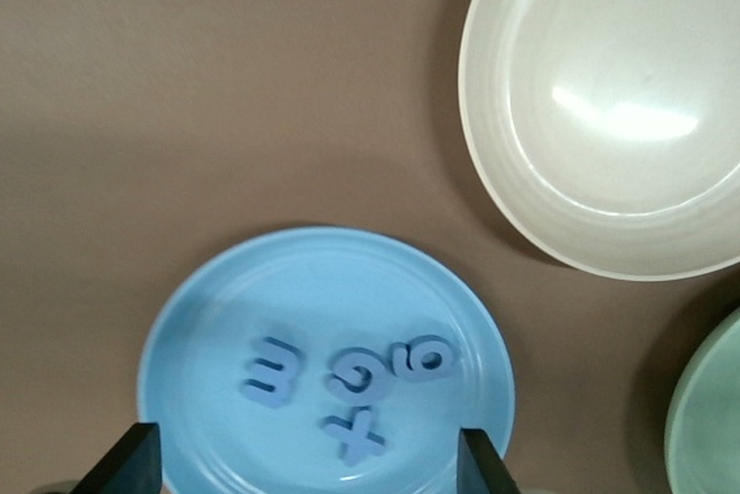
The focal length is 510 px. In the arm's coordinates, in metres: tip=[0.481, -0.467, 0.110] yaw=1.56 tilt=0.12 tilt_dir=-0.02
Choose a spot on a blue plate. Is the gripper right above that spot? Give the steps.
Blue plate: at (319, 365)
Going straight down, the gripper lands at: (323, 330)
Gap right in the picture: about -0.003 m
Gap up in the picture: about -0.020 m
Picture right, in the arm's axes = (cos(yaw), sin(yaw)) = (cos(1.56), sin(1.56)) = (0.011, 1.000)
Picture up, in the arm's axes = (-sin(yaw), cos(yaw)) = (-1.000, 0.011)
Move = gap right * picture right + gap up * picture up = -0.003 * (0.011, 1.000) + (-0.020) * (-1.000, 0.011) = (0.020, -0.003) m
Goal = tip + move = (0.481, -0.467) + (0.020, -0.003) = (0.501, -0.470) m
Distance to move = sqrt(0.020^2 + (-0.003)^2) = 0.02022 m
Lined up (within 0.02 m)? 0.02022 >= 0.02, so no
